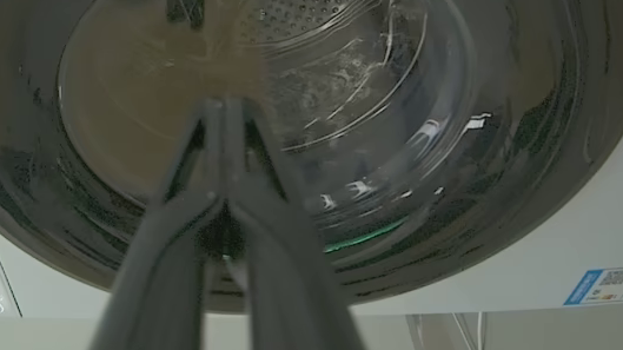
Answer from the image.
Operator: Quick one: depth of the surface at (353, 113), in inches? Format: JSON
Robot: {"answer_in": 20.0}
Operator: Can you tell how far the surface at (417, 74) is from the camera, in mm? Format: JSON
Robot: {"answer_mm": 458}
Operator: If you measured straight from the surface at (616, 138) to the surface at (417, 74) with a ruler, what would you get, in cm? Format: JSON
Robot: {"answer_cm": 14.6}
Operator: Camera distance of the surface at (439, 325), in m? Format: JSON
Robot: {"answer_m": 1.496}
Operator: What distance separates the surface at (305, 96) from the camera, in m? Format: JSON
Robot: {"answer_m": 0.490}
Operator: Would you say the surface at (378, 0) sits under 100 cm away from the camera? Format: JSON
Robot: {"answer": true}
